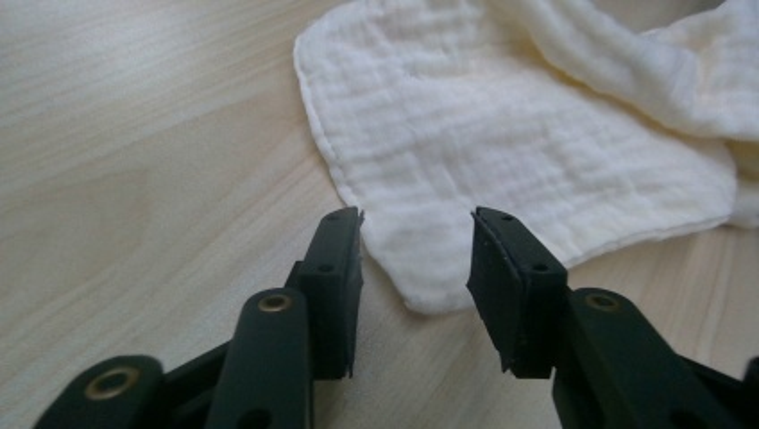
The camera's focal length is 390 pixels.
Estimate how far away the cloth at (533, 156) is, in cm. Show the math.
Actual span ≈ 15.2 cm
Edge pixels: (324, 156), (729, 156)
Span in the image = 729 - 324 = 405 px
Depth = focal length × actual span / span in the image = 390 × 15.2 / 405 = 14.6 cm
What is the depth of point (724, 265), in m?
0.150
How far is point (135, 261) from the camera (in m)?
0.108
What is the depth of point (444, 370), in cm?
11.0
